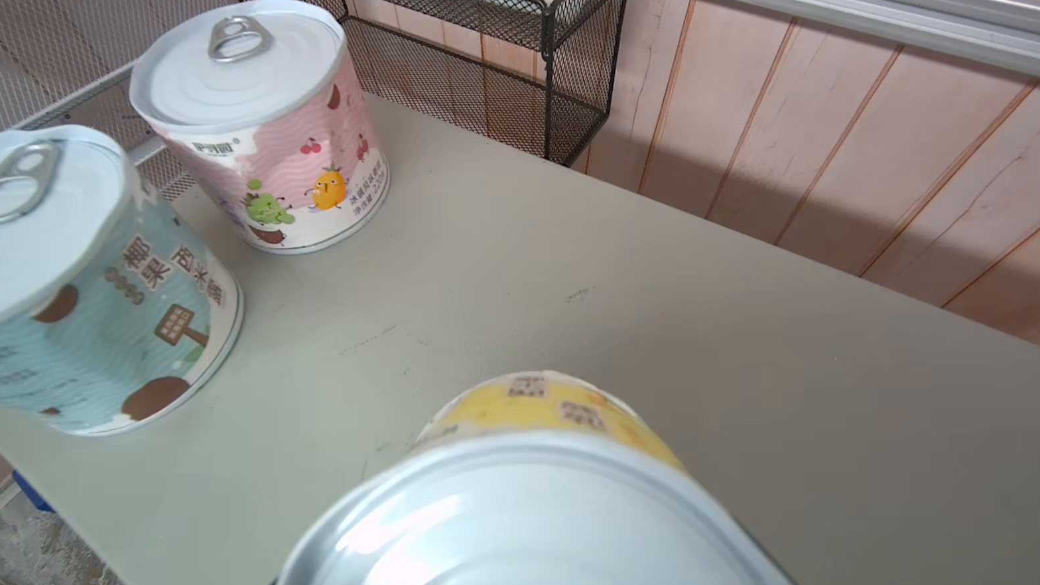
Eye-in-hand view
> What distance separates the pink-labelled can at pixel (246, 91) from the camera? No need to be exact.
roughly 15 cm
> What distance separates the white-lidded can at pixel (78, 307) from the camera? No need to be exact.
roughly 12 cm
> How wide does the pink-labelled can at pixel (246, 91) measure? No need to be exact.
roughly 7 cm
